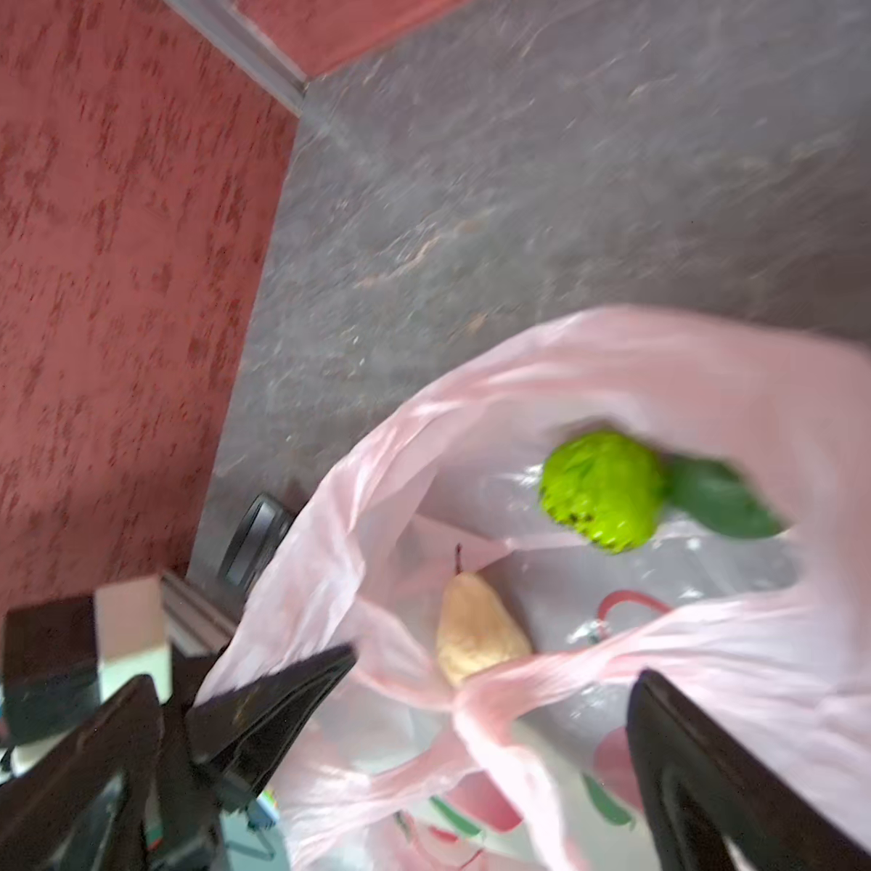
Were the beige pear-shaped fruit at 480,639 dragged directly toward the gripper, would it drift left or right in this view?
left
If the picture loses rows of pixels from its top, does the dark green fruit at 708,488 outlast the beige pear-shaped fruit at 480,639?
no
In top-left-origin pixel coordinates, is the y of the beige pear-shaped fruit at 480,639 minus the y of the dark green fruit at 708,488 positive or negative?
positive
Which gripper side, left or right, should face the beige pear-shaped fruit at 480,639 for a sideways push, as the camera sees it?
right
